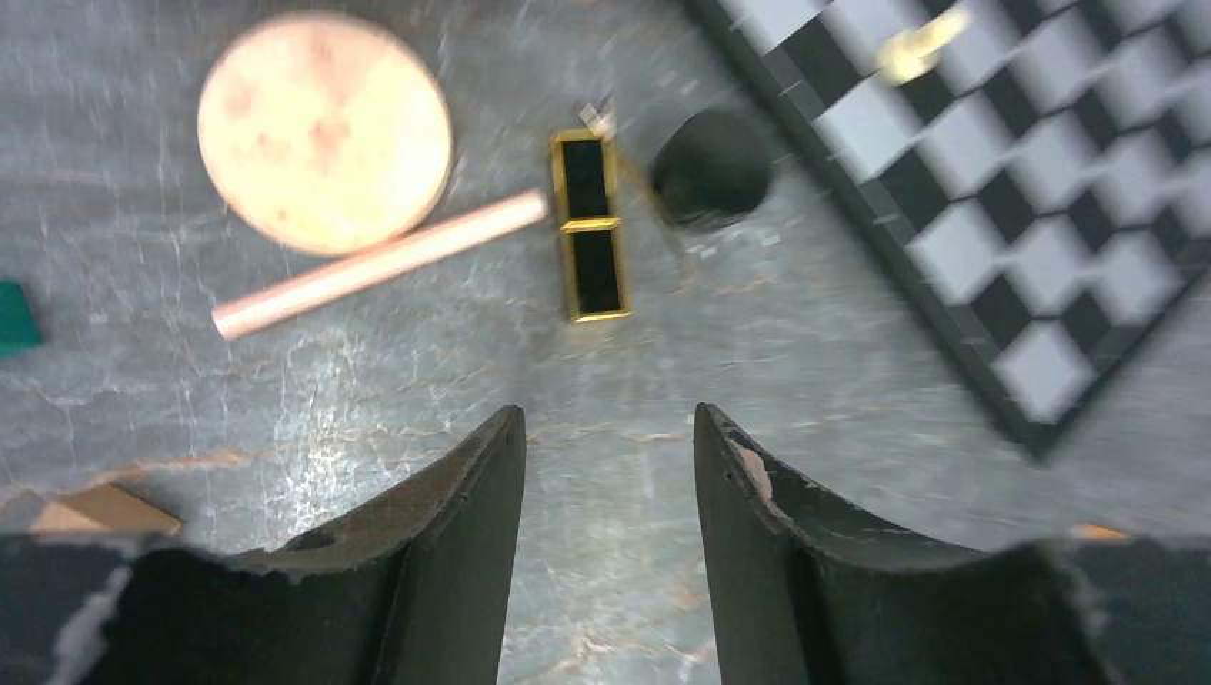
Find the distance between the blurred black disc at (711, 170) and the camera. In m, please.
0.243
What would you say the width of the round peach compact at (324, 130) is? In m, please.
0.092
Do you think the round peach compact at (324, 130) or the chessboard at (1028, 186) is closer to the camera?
round peach compact
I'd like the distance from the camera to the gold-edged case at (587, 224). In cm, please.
24.1
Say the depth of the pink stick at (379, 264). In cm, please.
23.5
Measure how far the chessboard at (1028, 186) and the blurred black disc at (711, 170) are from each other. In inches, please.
6.6
